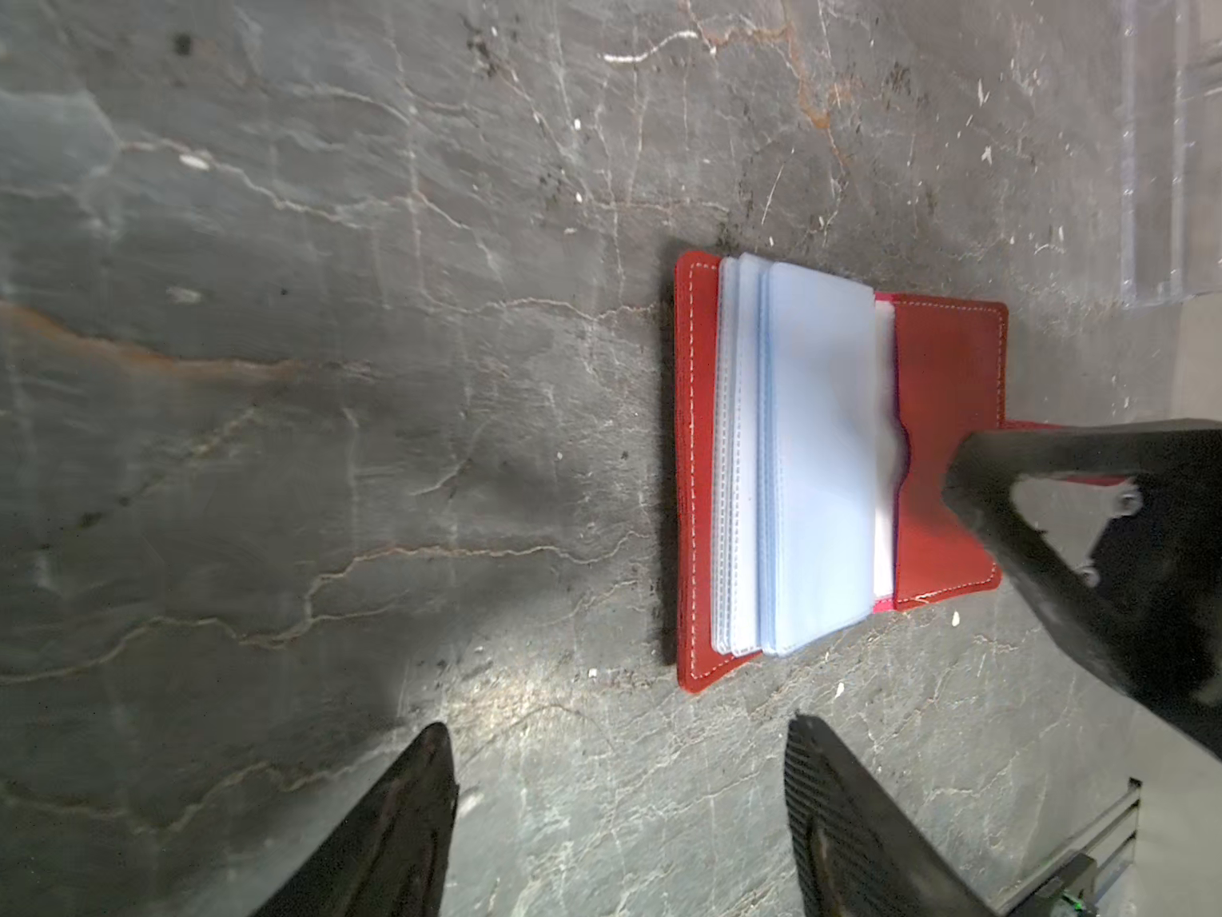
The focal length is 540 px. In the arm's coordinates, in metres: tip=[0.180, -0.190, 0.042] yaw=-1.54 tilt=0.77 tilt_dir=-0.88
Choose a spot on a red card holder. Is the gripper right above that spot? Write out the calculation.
Red card holder: at (702, 664)
Where the gripper would land: (529, 696)
Offset right in the image ≈ 0.046 m
Offset up in the image ≈ -0.001 m
Image right, in the arm's axes = (cos(yaw), sin(yaw)) = (cos(-1.54), sin(-1.54)) = (0.031, -1.000)
Image up, in the arm's axes = (-sin(yaw), cos(yaw)) = (1.000, 0.031)
Move = offset right × image right + offset up × image up = 0.046 × (0.031, -1.000) + (-0.001) × (1.000, 0.031) = (0.000, -0.046) m
New position = tip + move = (0.180, -0.190) + (0.000, -0.046) = (0.180, -0.236) m
Distance to move = √(0.000² + (-0.046)²) = 0.046 m
Lined up (within 0.02 m)? 0.046 ≥ 0.02, so no
